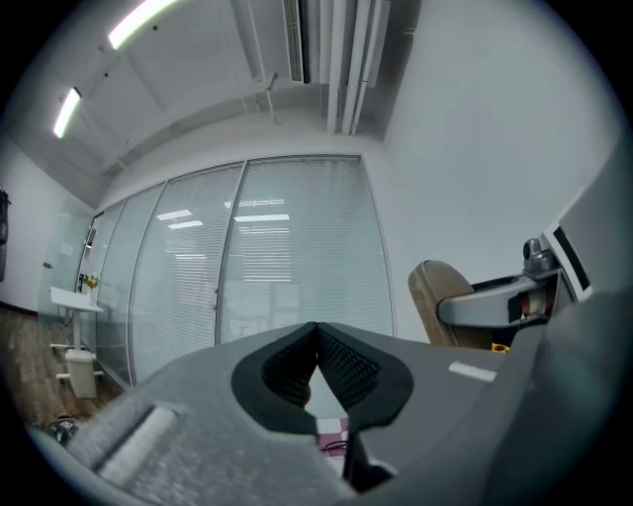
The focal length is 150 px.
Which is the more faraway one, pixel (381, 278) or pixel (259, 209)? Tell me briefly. Pixel (259, 209) is further away.
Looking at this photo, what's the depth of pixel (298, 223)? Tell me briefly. Approximately 100.2 centimetres.
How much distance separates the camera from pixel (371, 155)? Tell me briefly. The depth is 123.8 centimetres.
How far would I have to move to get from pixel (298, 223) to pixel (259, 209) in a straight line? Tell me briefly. That's roughly 32.8 centimetres.
